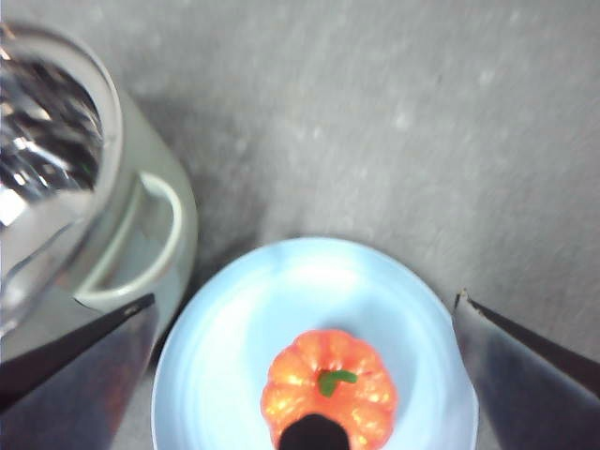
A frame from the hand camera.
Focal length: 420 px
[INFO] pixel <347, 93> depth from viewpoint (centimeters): 38.7
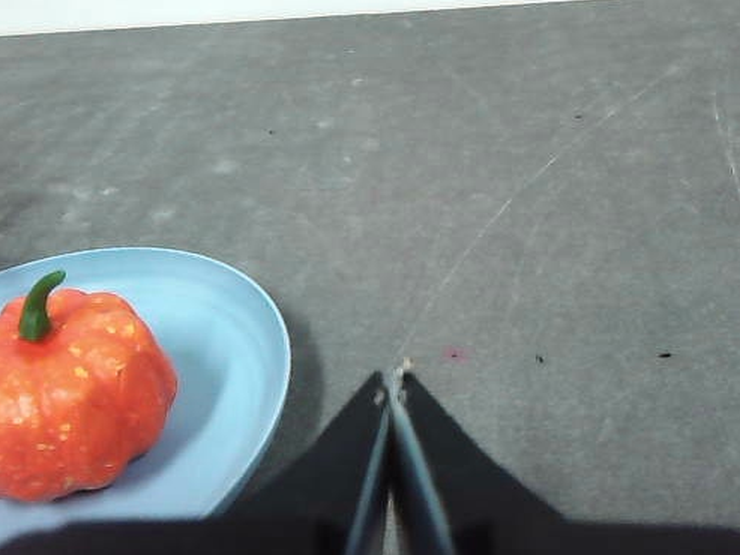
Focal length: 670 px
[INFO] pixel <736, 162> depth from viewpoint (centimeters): 40.3
